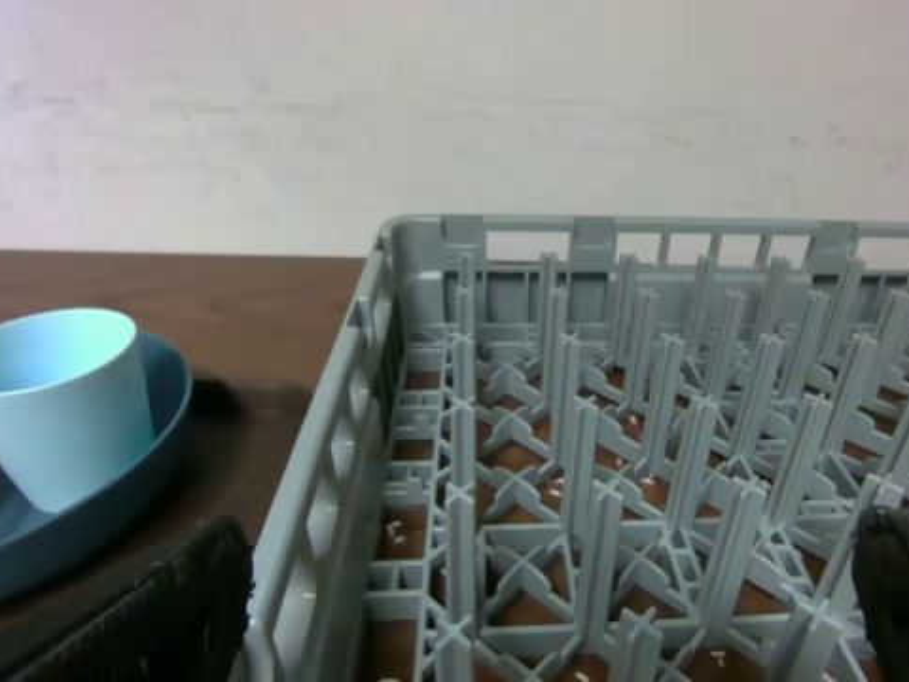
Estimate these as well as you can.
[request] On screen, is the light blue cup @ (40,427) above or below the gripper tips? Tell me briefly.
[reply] In the picture, the light blue cup @ (40,427) is above the gripper tips.
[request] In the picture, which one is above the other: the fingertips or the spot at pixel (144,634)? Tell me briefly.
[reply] The fingertips appear above the spot at pixel (144,634) in the picture.
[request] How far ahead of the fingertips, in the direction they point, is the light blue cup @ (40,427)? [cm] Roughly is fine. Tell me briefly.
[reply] Roughly 15 centimeters.
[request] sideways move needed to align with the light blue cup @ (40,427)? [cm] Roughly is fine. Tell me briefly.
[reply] Just about 22 centimeters to the left.
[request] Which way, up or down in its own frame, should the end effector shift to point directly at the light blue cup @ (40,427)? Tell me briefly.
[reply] Shift down.
